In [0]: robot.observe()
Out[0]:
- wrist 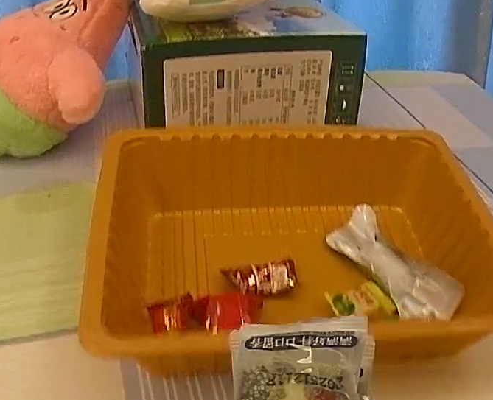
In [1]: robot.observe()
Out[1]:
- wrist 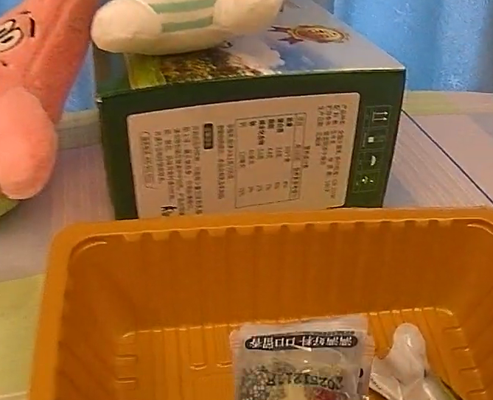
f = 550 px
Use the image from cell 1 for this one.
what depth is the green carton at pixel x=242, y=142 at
roughly 14.0 inches
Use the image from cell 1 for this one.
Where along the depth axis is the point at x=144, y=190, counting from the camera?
roughly 13.9 inches
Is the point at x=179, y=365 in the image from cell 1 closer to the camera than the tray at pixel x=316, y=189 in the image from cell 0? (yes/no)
yes
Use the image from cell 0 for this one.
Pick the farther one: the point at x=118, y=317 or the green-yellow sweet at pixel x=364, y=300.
the green-yellow sweet at pixel x=364, y=300
